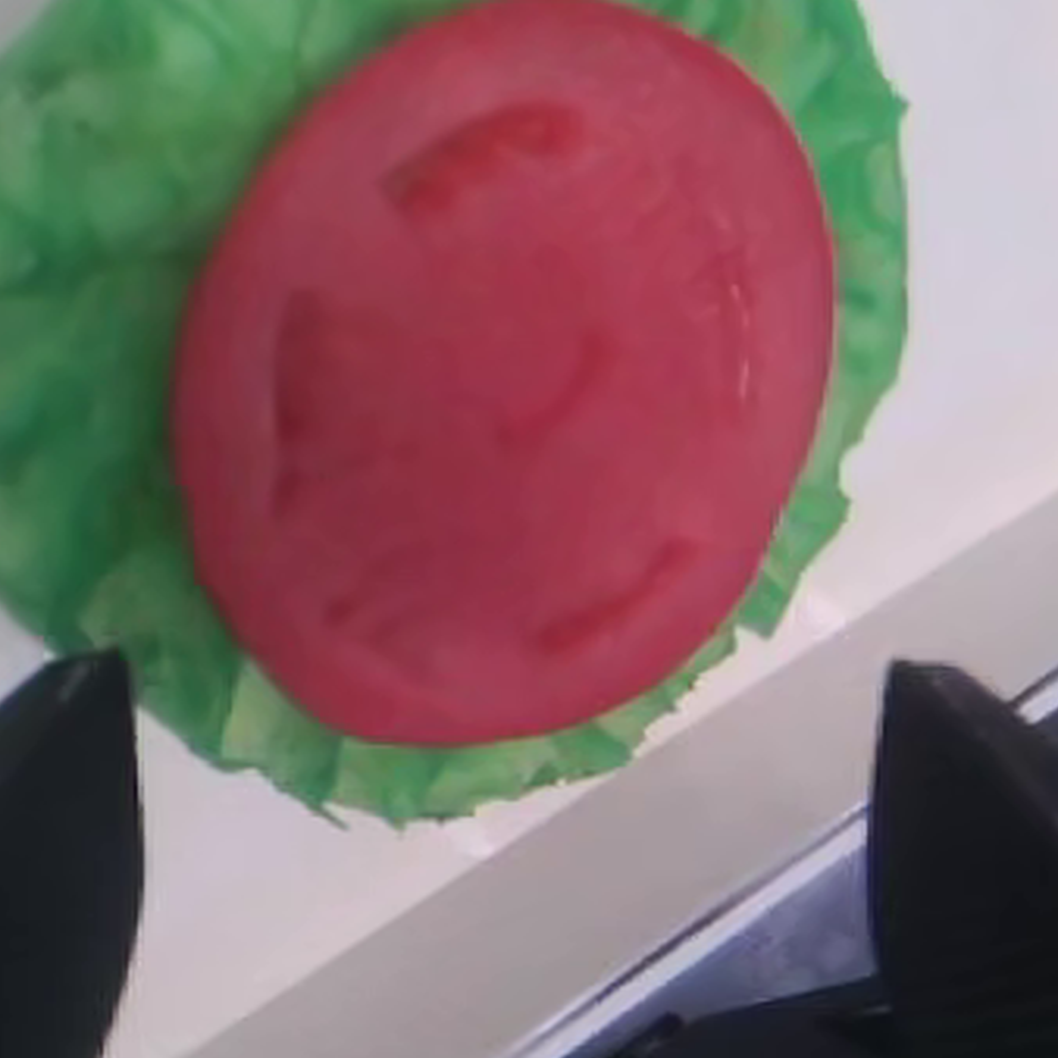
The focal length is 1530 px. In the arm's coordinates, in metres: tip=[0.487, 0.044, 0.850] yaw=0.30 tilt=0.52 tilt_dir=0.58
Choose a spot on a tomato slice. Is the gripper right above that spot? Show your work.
Tomato slice: pixel (505, 349)
Spot straight below the gripper: (317, 564)
Gap right in the image ≈ 0.021 m
Gap up in the image ≈ 0.020 m
Image right, in the arm's axes = (cos(yaw), sin(yaw)) = (cos(0.30), sin(0.30)) = (0.955, 0.296)
Image up, in the arm's axes = (-sin(yaw), cos(yaw)) = (-0.296, 0.955)
Move = gap right × image right + gap up × image up = 0.021 × (0.955, 0.296) + 0.020 × (-0.296, 0.955) = (0.014, 0.025) m
Goal = tip + move = (0.487, 0.044) + (0.014, 0.025) = (0.501, 0.069) m
Distance to move = √(0.014² + 0.025²) = 0.029 m
Lined up (within 0.02 m)? 0.029 ≥ 0.02, so no
